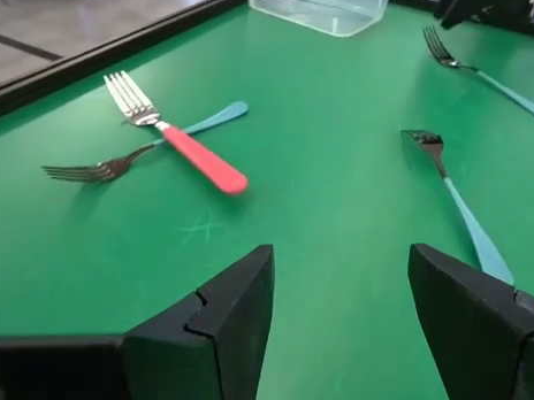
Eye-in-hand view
**From the camera's view, which of right or left makes the statement 'the red fork located at <204, 159> lies to the ___ of the blue fork located at <460, 210>' true?**
Left.

**Passing an item from the spot of the red fork located at <204, 159> to the spot of the blue fork located at <460, 210>, which image direction does it move: left or right?**
Right.

